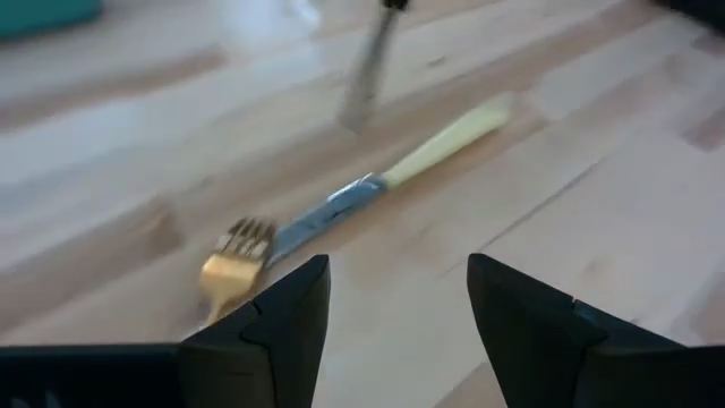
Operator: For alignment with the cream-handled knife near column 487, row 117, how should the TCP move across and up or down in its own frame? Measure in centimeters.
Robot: right by 8.0 cm, up by 2.5 cm
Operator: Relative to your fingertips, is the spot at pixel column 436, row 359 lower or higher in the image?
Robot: lower
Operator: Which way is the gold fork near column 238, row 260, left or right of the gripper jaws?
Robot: left
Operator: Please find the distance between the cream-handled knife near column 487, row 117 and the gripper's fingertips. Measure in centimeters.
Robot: 20.3 cm
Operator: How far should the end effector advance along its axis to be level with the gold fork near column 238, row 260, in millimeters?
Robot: 64 mm
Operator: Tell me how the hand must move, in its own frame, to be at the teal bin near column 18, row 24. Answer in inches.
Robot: left by 10.5 in, up by 3.6 in, forward by 7.9 in
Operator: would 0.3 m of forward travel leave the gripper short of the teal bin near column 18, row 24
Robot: no
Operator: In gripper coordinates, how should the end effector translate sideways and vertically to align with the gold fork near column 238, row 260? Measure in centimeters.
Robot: left by 7.3 cm, down by 3.1 cm
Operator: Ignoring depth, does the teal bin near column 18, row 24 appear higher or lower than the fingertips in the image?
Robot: higher
